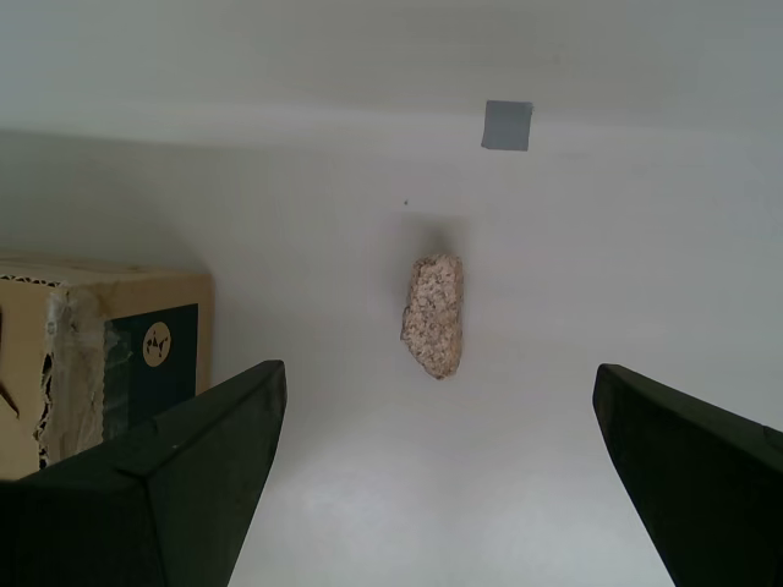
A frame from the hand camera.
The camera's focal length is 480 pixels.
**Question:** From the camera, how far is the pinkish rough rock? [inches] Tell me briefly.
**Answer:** 9 in, roughly.

